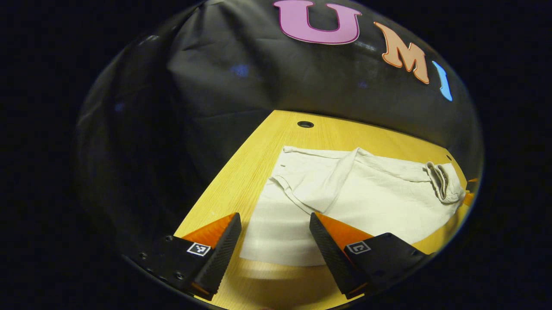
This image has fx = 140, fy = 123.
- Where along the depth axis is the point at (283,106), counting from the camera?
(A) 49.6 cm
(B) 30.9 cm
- A
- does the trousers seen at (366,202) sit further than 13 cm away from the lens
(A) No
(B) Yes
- B
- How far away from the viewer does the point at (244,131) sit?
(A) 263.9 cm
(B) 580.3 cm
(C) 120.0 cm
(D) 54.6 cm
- D
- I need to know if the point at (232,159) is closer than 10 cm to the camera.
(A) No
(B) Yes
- A
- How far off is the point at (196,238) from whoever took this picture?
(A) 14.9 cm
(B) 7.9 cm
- B
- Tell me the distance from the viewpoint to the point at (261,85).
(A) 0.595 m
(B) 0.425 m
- B
